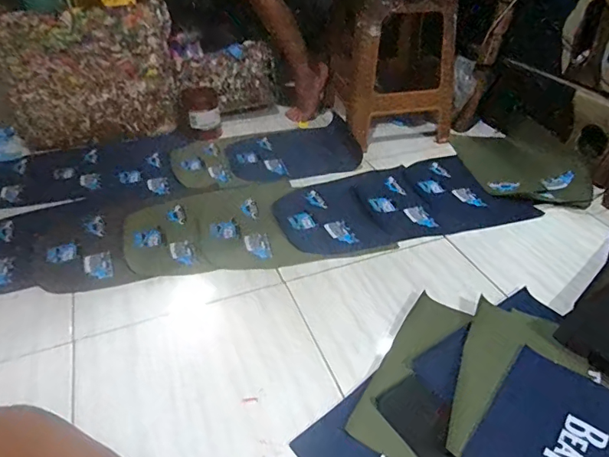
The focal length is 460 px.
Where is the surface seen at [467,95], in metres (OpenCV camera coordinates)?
(0.550, -0.448, 1.525)

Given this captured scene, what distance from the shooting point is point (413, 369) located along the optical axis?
787 millimetres

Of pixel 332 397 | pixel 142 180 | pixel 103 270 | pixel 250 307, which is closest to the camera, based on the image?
pixel 332 397

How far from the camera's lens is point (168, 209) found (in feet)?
4.019

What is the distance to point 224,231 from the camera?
1.140 metres

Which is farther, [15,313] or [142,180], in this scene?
[142,180]

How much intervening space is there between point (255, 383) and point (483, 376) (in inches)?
15.11

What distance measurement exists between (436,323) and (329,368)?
0.735 feet

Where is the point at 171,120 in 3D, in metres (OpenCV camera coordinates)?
(-0.449, -0.366, 1.576)

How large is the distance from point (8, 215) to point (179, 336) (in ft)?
2.340

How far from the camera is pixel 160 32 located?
1405 mm

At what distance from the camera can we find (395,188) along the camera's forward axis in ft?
4.233

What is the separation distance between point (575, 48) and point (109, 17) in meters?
1.358

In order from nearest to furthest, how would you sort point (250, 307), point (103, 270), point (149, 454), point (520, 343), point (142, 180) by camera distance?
point (149, 454), point (520, 343), point (250, 307), point (103, 270), point (142, 180)

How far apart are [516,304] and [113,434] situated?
753 mm

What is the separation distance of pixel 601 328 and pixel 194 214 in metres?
0.944

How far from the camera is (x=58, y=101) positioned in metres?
1.457

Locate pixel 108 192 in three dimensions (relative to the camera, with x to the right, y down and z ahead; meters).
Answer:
(-0.542, -0.100, 1.301)

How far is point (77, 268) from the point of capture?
3.424 feet

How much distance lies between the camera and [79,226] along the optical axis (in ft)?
3.784

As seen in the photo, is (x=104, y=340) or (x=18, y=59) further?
(x=18, y=59)

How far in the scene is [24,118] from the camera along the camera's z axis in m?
1.471
